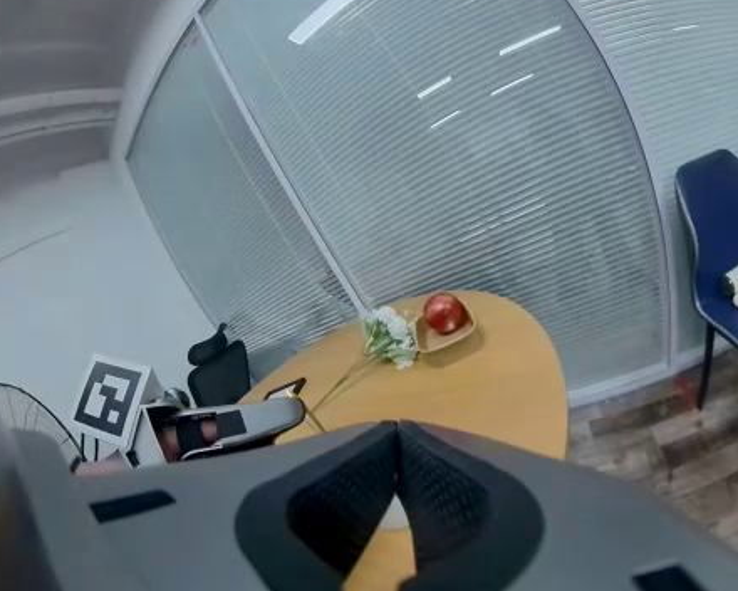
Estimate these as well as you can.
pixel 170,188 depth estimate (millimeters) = 1185
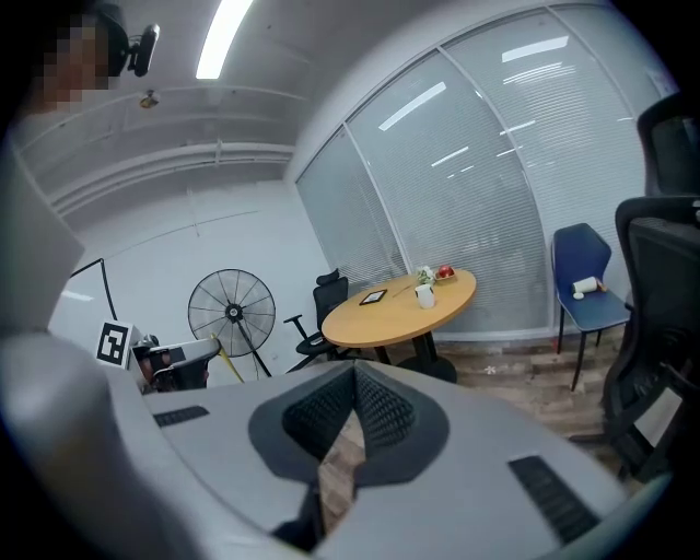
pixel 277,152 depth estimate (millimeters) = 1739
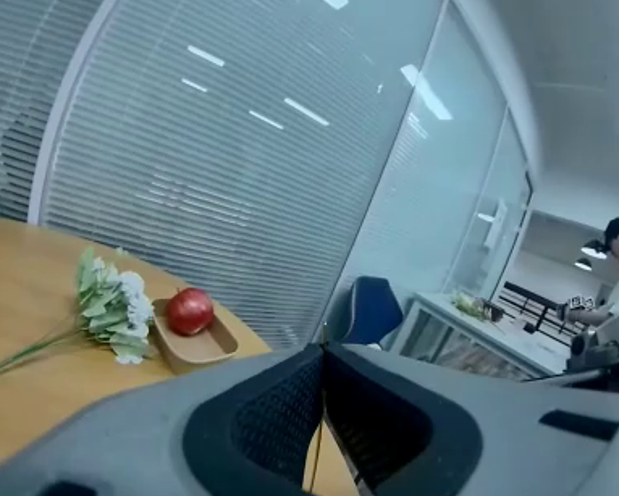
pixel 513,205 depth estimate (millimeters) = 2188
